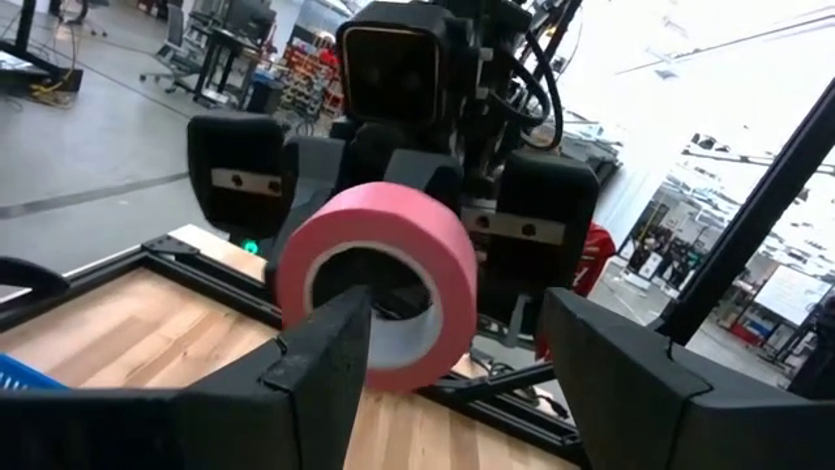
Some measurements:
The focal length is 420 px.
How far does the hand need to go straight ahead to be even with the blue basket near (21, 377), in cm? Still 18.8 cm.
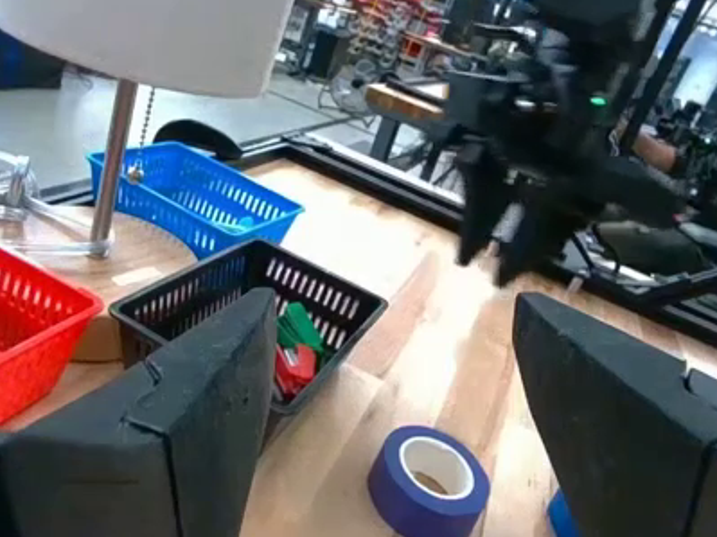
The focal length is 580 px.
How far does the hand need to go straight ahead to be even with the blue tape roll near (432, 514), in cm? Still 13.3 cm.
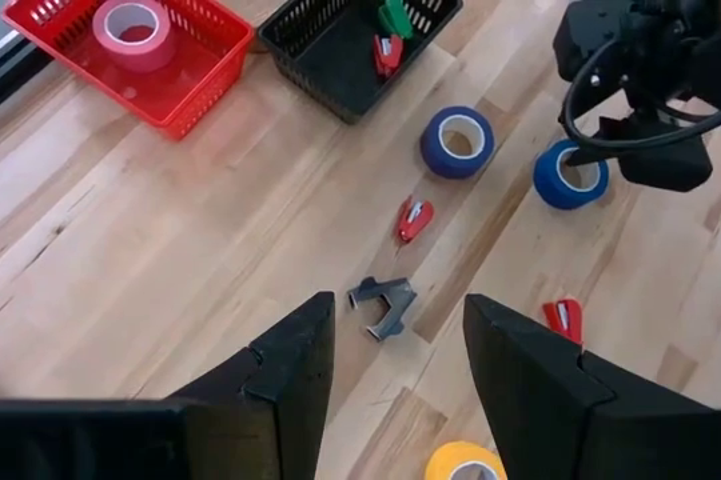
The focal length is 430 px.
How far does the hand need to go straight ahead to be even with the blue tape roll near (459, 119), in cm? Still 32.8 cm.
